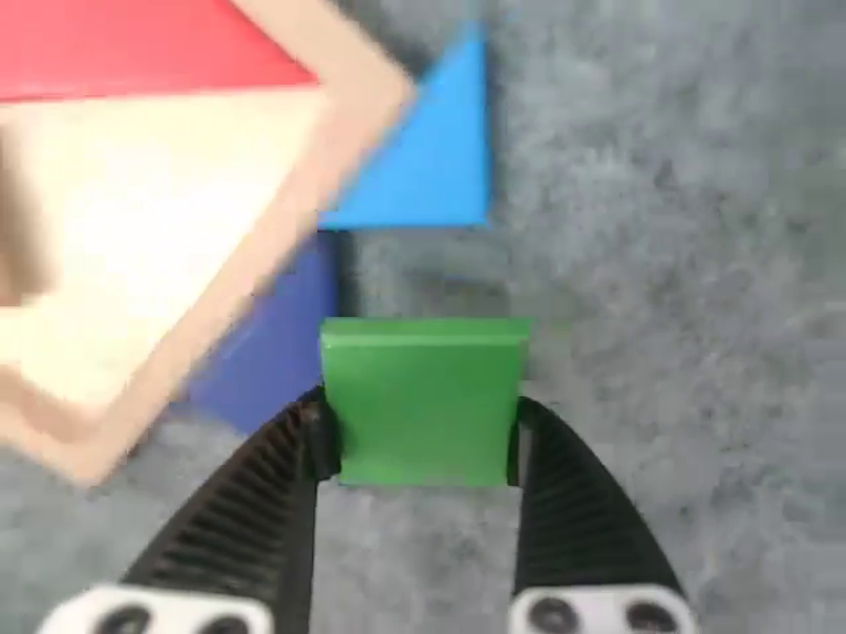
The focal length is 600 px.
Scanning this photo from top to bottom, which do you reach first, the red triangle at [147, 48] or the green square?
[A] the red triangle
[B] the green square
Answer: A
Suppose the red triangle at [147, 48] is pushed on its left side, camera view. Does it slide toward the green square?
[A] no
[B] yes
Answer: B
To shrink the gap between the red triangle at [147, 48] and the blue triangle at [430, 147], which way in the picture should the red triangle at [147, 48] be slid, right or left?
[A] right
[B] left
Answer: A
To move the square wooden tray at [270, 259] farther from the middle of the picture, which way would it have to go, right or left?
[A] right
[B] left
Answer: B
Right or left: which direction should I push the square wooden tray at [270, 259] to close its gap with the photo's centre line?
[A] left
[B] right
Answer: B
